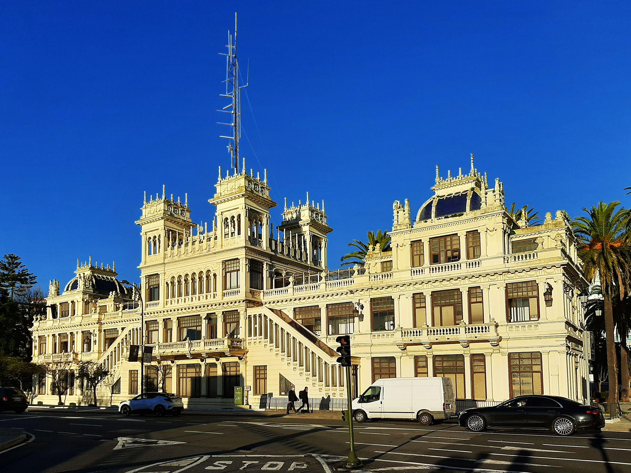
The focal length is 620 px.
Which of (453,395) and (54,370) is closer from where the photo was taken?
(453,395)

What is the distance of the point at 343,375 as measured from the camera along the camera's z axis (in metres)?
42.5

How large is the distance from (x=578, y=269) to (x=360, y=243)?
93.8 feet

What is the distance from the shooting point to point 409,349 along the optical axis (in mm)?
41656

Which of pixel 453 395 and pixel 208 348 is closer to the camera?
pixel 453 395

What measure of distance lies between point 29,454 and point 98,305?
47328 mm

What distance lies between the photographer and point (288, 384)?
150 ft

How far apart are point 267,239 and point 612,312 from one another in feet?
94.4

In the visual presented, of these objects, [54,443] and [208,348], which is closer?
[54,443]

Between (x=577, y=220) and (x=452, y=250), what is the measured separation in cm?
1267

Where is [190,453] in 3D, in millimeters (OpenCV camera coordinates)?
(-4076, 7078, 20109)

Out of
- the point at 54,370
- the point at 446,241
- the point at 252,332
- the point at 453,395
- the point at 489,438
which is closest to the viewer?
the point at 489,438

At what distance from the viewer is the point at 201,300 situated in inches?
2109

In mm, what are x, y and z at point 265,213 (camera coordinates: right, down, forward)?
(-4439, -1996, 54500)

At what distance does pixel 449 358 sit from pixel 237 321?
18.5 metres

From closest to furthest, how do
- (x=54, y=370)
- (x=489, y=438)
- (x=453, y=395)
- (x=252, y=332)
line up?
1. (x=489, y=438)
2. (x=453, y=395)
3. (x=252, y=332)
4. (x=54, y=370)

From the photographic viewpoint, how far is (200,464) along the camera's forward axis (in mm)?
17453

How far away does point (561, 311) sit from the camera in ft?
120

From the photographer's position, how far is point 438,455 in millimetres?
18391

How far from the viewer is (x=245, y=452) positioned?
20.0 meters

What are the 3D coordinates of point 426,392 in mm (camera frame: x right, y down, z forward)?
(5490, 7749, 30516)

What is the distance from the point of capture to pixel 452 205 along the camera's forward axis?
42125 millimetres

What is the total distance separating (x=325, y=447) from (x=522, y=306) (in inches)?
855
